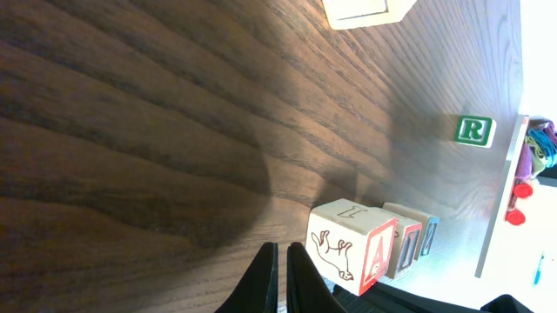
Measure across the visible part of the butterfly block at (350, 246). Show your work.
Physical size: about 3.9 cm
Edge pixels: (307, 236), (389, 256)
Apparent size = sqrt((389 - 307)^2 + (256 - 236)^2) = 84 px
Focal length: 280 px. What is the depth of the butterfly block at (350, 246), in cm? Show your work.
Depth = focal length * physical size / apparent size = 280 * 3.9 / 84 = 13.0 cm
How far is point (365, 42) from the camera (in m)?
0.138
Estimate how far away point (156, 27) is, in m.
0.069
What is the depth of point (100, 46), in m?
0.062
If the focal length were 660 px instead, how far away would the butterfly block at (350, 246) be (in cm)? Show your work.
Depth = focal length * physical size / apparent size = 660 * 3.9 / 84 = 30.6 cm
